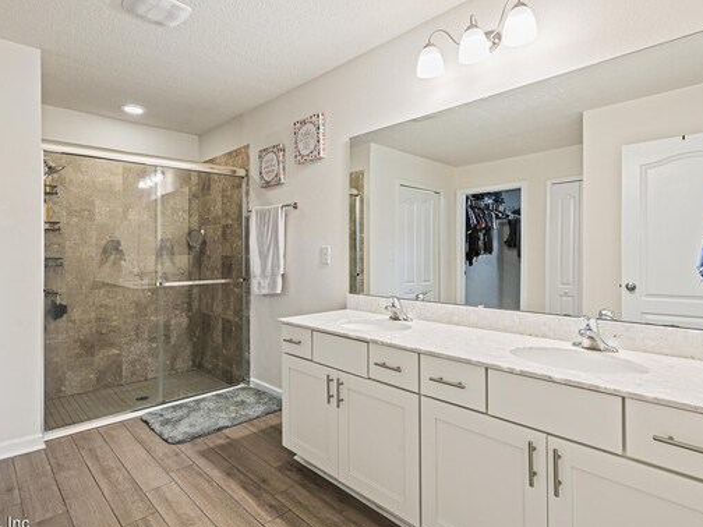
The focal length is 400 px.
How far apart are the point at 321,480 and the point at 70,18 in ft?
8.96

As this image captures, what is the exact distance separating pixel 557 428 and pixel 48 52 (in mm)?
3209

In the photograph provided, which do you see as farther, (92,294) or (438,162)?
(92,294)

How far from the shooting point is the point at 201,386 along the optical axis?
328 cm

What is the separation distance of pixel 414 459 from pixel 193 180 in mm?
2632

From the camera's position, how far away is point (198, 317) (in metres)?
3.36

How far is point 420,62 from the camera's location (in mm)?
2004

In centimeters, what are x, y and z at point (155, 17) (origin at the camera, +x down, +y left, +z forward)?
(-127, 101, 196)

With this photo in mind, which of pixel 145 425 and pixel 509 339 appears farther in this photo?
pixel 145 425

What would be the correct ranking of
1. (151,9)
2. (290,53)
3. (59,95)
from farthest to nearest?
(59,95)
(290,53)
(151,9)

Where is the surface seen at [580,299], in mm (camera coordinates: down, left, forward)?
(142, -928, 1720)

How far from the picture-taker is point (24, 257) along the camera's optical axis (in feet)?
7.28

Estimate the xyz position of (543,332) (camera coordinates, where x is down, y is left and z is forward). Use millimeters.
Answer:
(296, -821, 1816)

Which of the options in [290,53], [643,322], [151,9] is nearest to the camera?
[643,322]

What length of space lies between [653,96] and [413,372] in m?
1.35

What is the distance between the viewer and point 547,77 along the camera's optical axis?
1.76 metres

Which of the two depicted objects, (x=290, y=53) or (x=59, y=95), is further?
(x=59, y=95)

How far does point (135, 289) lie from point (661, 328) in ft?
10.4

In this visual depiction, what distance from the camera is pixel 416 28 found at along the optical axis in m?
2.19

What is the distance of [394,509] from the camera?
1685 mm

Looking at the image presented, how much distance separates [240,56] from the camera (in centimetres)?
245

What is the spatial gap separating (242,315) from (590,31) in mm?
3005

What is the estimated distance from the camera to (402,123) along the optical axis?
2.27m
